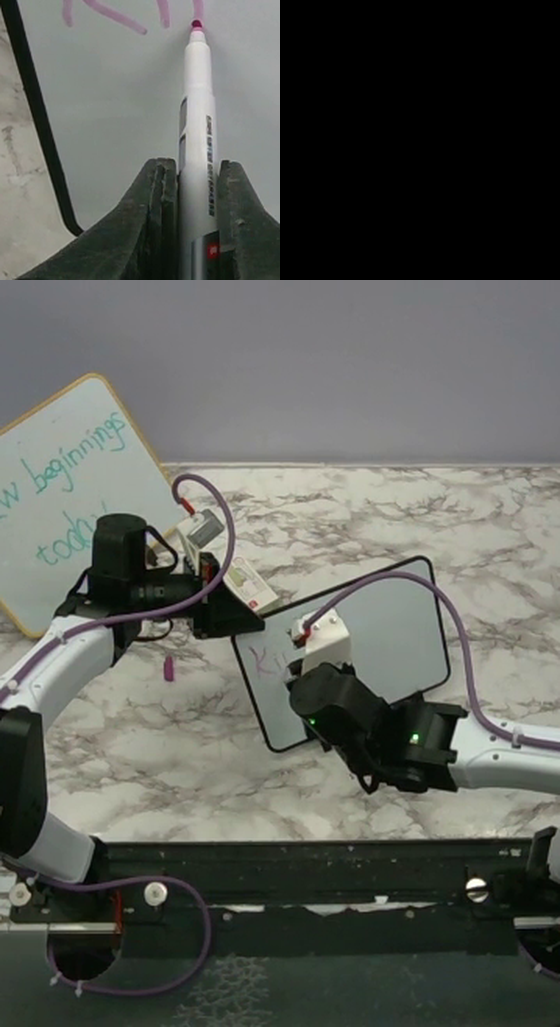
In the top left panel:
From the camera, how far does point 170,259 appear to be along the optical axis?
0.120m

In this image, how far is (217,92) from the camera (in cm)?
20.8

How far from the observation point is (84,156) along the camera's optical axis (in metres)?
0.240

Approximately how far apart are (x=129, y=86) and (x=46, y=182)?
11.3 cm

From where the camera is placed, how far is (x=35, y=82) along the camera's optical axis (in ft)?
0.713

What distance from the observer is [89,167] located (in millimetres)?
245

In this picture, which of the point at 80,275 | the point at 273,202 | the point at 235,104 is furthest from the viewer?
the point at 273,202

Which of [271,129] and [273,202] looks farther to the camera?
[273,202]

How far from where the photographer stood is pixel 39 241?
0.305 m

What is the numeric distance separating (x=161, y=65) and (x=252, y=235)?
0.119 metres

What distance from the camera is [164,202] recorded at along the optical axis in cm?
12.4

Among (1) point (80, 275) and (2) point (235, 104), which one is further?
(2) point (235, 104)

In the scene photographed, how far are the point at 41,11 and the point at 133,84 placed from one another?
1.60 inches

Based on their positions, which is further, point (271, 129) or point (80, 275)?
point (271, 129)

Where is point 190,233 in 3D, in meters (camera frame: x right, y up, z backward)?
(0.011, -0.020, -0.129)

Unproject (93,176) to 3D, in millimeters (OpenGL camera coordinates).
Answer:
(-18, -15, -248)

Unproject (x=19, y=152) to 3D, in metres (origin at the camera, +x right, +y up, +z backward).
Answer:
(-0.061, -0.006, -0.312)

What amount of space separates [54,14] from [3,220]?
145 mm

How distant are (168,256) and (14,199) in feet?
0.664

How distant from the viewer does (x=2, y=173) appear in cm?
31.2

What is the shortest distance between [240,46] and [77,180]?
96mm

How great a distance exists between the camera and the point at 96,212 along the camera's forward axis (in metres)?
0.264

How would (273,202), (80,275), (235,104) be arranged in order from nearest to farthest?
(80,275) → (235,104) → (273,202)
